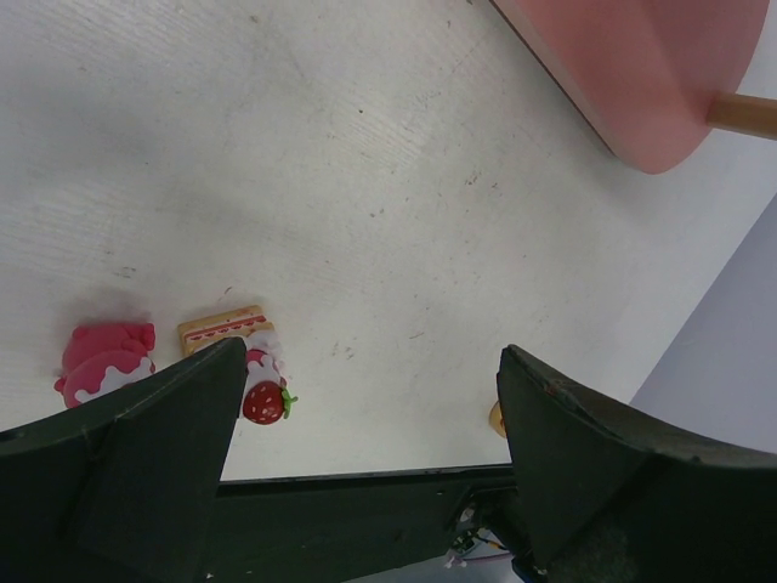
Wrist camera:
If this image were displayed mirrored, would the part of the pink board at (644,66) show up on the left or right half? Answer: left
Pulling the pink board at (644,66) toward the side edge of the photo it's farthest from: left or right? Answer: left
